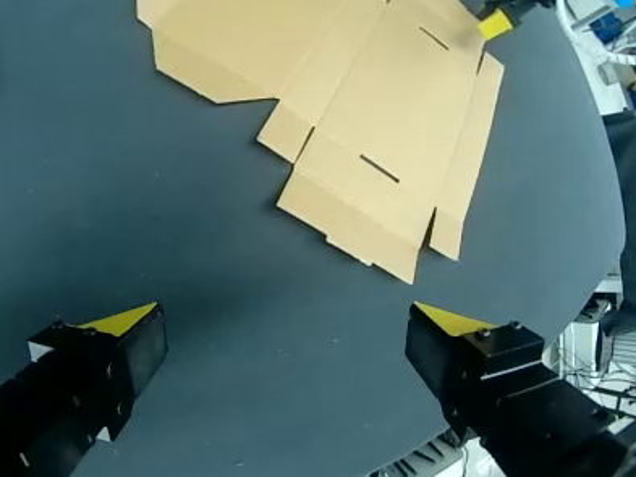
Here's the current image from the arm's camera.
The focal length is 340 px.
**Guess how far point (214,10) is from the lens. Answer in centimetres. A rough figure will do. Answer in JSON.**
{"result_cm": 26}

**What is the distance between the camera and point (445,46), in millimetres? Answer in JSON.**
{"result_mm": 347}

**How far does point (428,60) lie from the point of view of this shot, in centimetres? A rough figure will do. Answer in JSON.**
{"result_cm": 33}

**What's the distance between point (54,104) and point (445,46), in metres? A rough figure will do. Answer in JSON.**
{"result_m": 0.43}

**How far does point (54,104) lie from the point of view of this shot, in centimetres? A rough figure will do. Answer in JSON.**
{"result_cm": 21}

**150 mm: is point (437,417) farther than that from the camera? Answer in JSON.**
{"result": true}

